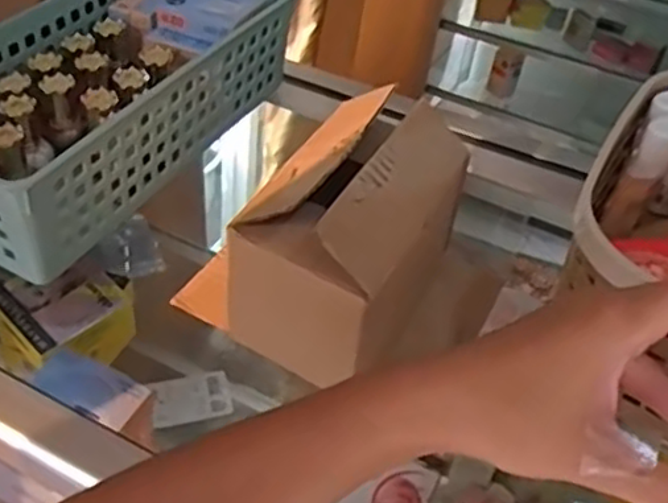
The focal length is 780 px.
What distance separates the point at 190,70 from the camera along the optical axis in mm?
476

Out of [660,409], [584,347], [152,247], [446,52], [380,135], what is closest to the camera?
[584,347]

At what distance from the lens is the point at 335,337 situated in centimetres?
36.5

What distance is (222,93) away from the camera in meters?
0.53

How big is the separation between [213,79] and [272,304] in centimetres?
19.6

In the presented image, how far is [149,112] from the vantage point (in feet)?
1.50

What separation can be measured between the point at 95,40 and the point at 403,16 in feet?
3.91

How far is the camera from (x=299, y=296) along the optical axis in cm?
36.9

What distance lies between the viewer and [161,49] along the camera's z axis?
0.52 m

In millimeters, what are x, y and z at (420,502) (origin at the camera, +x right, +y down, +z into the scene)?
(64, 187, 590)

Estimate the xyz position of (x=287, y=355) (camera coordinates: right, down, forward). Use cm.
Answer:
(-2.4, 5.2, 39.2)

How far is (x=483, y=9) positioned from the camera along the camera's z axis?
1896mm

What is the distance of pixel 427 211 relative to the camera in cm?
39.1

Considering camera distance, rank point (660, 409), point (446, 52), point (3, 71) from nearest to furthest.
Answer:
1. point (660, 409)
2. point (3, 71)
3. point (446, 52)

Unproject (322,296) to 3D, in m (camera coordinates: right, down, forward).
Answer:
(-0.005, 0.021, 0.361)

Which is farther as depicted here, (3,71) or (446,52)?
(446,52)

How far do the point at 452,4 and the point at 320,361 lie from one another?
1.78 meters

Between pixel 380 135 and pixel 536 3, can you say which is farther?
pixel 536 3

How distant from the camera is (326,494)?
1.026 ft

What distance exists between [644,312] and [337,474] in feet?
0.43

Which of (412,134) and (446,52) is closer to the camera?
(412,134)

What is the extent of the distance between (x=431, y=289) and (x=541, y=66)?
5.081 feet

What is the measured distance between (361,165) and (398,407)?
13.0 centimetres
